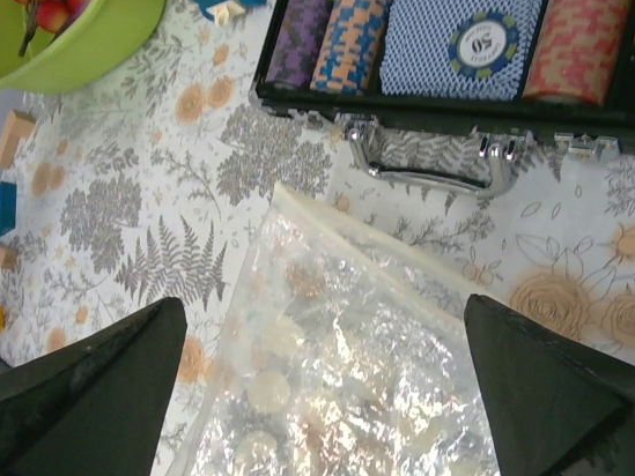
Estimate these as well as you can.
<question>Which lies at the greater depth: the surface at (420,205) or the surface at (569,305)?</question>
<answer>The surface at (420,205).</answer>
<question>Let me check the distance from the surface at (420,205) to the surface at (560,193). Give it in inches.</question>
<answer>3.3 in.</answer>
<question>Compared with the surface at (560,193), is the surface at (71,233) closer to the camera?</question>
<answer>No.</answer>
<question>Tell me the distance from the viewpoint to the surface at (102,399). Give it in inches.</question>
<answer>3.8 in.</answer>
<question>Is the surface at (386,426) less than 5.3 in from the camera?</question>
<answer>No.</answer>
